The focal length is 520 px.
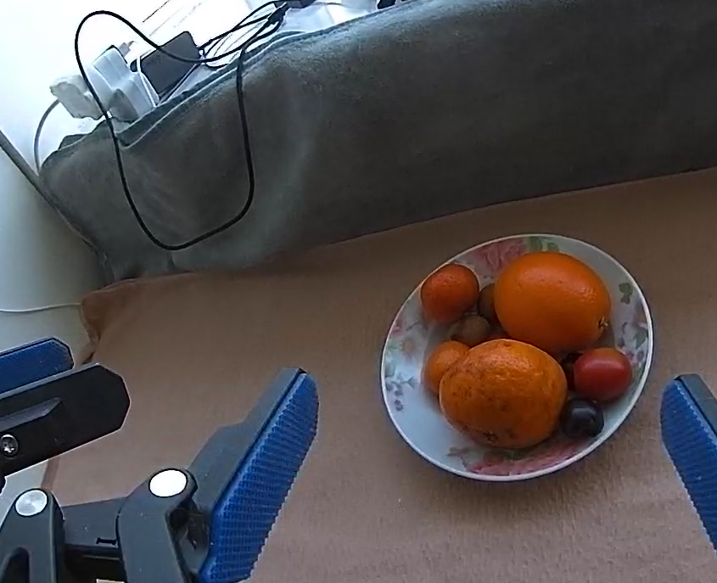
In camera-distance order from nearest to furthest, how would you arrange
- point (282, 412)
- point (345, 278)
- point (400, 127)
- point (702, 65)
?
point (282, 412) < point (702, 65) < point (400, 127) < point (345, 278)

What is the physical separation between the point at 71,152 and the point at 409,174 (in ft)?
1.256

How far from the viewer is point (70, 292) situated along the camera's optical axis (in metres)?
0.596

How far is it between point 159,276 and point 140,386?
13.7 cm

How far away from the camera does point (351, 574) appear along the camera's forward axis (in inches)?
11.96

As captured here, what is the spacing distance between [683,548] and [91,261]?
0.685m

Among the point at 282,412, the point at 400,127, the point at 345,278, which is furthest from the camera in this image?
the point at 345,278

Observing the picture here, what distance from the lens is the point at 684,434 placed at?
9.0cm

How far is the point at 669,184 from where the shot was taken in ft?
1.124

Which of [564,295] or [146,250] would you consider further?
[146,250]

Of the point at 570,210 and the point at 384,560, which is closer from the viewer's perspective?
the point at 384,560

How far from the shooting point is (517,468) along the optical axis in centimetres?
27.0

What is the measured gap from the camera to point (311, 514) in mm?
345

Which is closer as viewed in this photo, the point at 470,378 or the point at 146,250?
the point at 470,378

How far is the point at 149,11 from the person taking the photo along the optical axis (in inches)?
30.87

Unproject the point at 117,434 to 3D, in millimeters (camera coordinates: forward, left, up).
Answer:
(501, 261, -151)

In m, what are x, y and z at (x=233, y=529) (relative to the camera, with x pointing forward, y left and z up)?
(0.081, 0.023, -0.040)

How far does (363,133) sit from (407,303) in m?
0.124

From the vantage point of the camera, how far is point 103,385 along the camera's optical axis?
12.8cm

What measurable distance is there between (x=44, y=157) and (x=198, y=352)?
0.999ft

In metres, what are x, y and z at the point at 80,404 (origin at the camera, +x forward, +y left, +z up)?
(0.123, 0.075, -0.031)

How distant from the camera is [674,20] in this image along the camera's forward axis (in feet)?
0.794

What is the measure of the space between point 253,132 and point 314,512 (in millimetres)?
287
